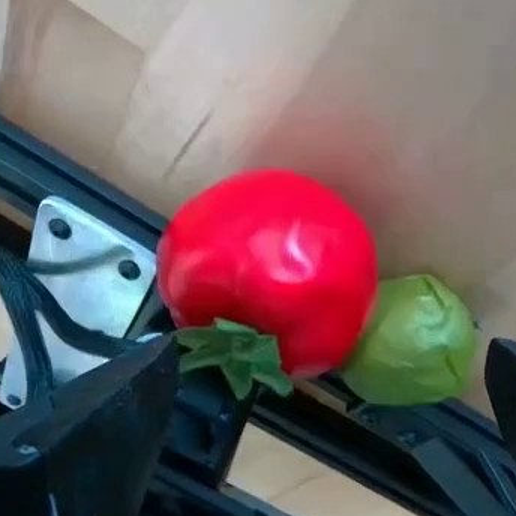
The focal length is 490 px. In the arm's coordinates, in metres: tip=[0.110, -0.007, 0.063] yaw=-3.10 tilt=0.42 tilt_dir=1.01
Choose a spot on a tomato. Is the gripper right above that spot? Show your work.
Tomato: pixel (267, 251)
Going straight down, the gripper lands at: (345, 247)
Offset right in the image ≈ -0.020 m
Offset up in the image ≈ 0.002 m
Image right, in the arm's axes = (cos(yaw), sin(yaw)) = (cos(-3.10), sin(-3.10)) = (-0.999, -0.042)
Image up, in the arm's axes = (-sin(yaw), cos(yaw)) = (0.042, -0.999)
Move = offset right * image right + offset up * image up = -0.020 * (-0.999, -0.042) + 0.002 * (0.042, -0.999) = (0.020, -0.001) m
Goal = tip + move = (0.110, -0.007) + (0.020, -0.001) = (0.130, -0.008) m
Length of the move = sqrt(0.020^2 + (-0.001)^2) = 0.02002 m
Lined up (within 0.02 m)? 0.02002 >= 0.02, so no
